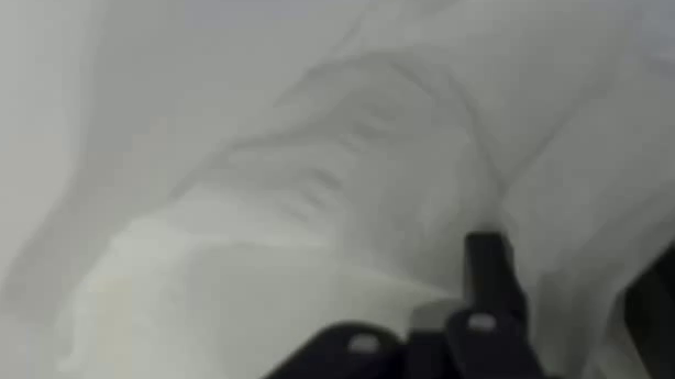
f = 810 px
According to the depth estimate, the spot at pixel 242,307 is 0.207 meters from the camera.
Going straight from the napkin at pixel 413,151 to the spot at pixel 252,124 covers 0.045 meters.
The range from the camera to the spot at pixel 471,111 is 0.191 meters.
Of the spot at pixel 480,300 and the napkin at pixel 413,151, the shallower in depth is the spot at pixel 480,300.
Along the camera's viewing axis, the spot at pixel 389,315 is 0.189 meters out.
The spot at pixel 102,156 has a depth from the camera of 0.212 meters.
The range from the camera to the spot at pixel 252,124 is 0.214 meters.
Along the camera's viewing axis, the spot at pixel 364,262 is 0.195 meters out.
